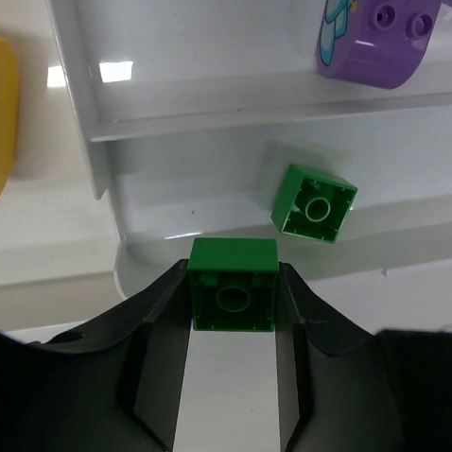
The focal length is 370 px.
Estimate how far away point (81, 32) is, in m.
0.152
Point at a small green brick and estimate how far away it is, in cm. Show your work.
Pixel: (315, 200)
Edge pixels: (278, 195), (346, 215)
Apparent span = sqrt((346 - 278)^2 + (215 - 195)^2) = 71 px
Physical span: about 3.6 cm
Depth = focal length * physical span / apparent span = 370 * 3.6 / 71 = 18.8 cm
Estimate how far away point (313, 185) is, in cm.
18.5
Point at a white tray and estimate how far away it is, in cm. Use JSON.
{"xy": [445, 164], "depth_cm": 21.5}
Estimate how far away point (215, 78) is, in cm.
17.0
